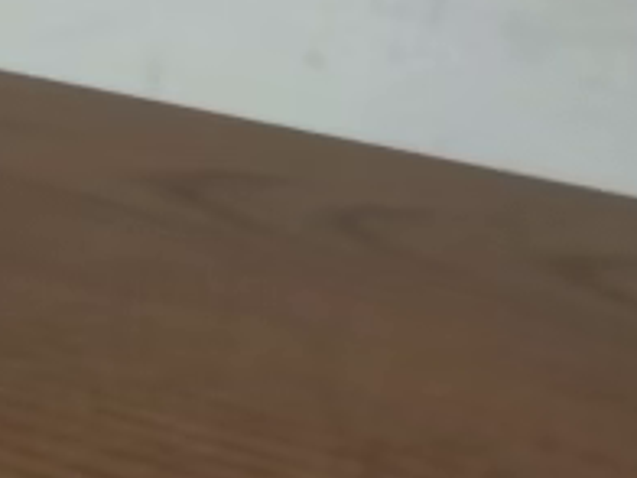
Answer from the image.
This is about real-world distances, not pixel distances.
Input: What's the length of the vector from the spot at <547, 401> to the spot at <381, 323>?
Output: 7.3 cm
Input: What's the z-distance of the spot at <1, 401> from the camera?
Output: 36.0 cm
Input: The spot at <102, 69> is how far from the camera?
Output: 60.7 cm
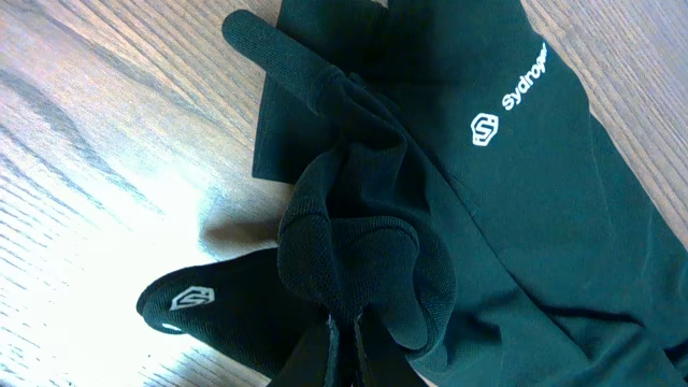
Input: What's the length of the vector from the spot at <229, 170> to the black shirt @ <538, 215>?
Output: 24.7 cm
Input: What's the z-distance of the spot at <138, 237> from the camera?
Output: 22.0 cm
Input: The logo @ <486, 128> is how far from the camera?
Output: 26.7 cm
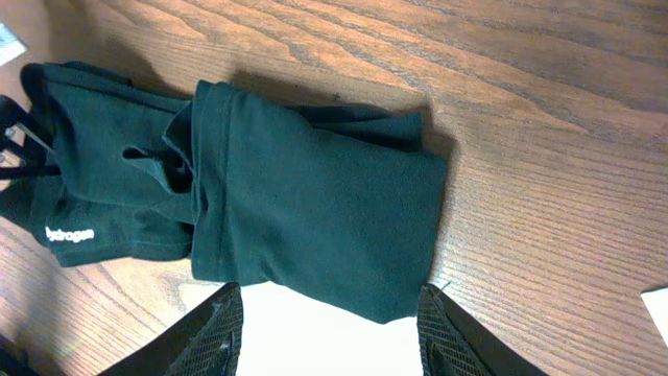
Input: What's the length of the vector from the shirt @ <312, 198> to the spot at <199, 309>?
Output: 16.1 cm
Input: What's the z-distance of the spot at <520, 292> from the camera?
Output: 21.9 cm
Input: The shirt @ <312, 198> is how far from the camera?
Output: 23.4 cm
